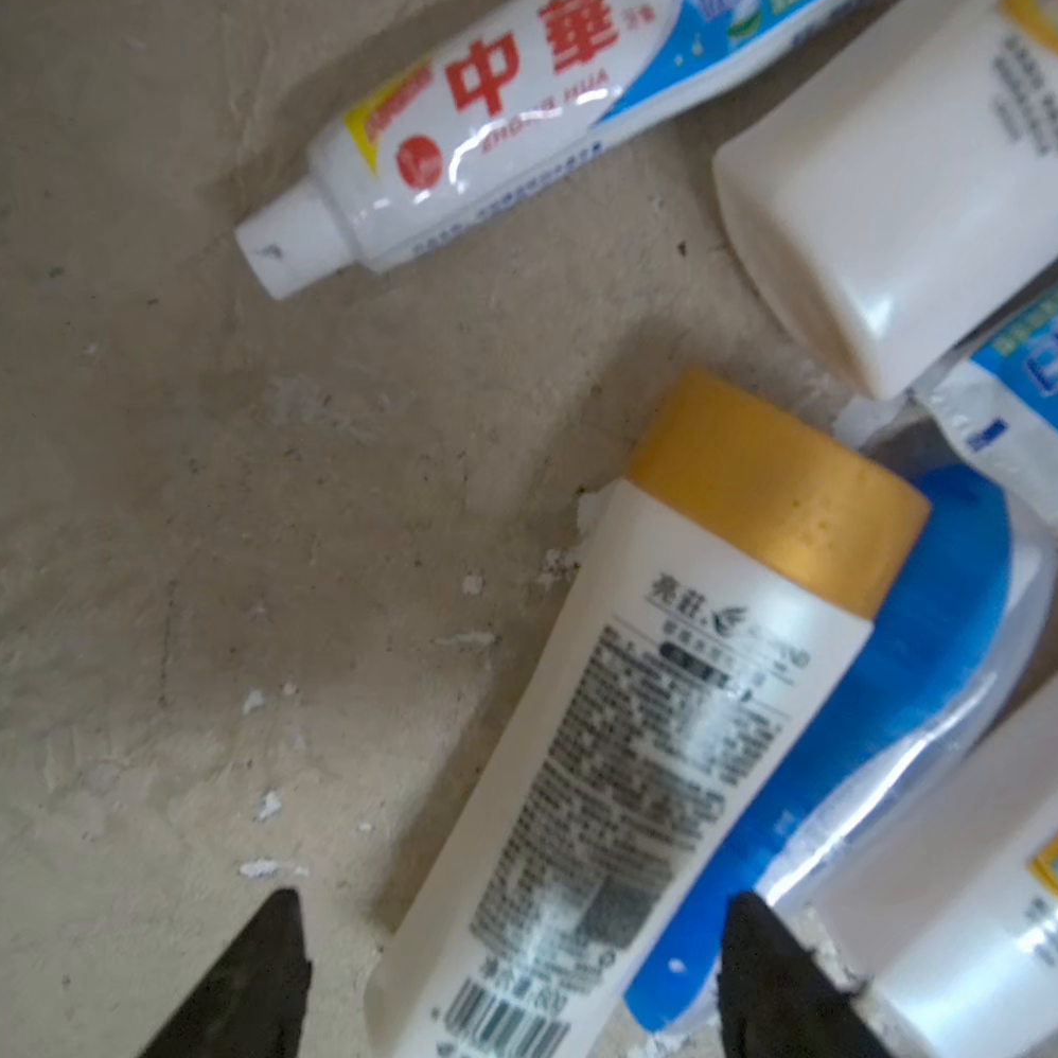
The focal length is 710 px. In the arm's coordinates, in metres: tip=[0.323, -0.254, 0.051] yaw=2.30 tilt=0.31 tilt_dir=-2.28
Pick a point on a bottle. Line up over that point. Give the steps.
Bottle: at (748, 547)
Spot straight below the gripper: (517, 875)
Offset right in the image ≈ 0.032 m
Offset up in the image ≈ 0.048 m
Image right, in the arm's axes = (cos(yaw), sin(yaw)) = (cos(2.30), sin(2.30)) = (-0.666, 0.746)
Image up, in the arm's axes = (-sin(yaw), cos(yaw)) = (-0.746, -0.666)
Move = offset right × image right + offset up × image up = 0.032 × (-0.666, 0.746) + 0.048 × (-0.746, -0.666) = (-0.057, -0.008) m
Goal = tip + move = (0.323, -0.254) + (-0.057, -0.008) = (0.266, -0.262) m
Length of the move = √((-0.057)² + (-0.008)²) = 0.058 m
Lined up before moving (within 0.02 m)? 0.058 ≥ 0.02, so no
